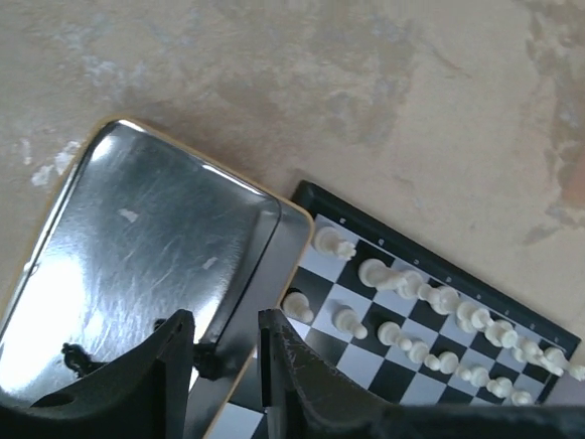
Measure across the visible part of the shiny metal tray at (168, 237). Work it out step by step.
Real span ≈ 12.9 cm
Edges: (37, 245), (248, 355)
Span in pixels = √((248 − 37)² + (355 − 245)²) = 238 px
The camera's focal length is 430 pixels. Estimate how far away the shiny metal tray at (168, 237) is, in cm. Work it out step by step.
Depth = focal length × real span ÷ span in pixels = 430 × 12.9 ÷ 238 = 23.3 cm
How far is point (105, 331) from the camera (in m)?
0.249
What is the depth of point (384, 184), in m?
0.282
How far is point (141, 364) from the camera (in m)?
0.092
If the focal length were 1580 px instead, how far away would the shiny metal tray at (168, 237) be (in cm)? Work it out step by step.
Depth = focal length × real span ÷ span in pixels = 1580 × 12.9 ÷ 238 = 85.6 cm
